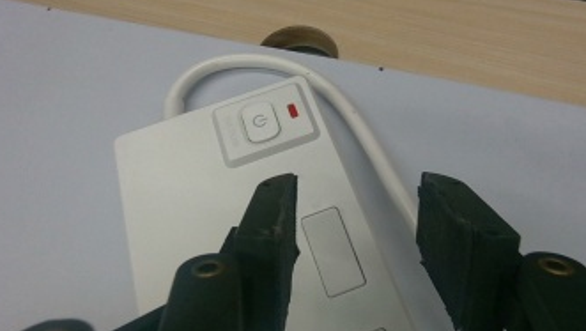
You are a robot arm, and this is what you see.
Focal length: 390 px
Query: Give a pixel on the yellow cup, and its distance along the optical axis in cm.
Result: Not in view
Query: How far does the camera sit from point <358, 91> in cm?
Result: Approximately 18.9 cm
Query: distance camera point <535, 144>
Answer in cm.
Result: Approximately 16.5 cm
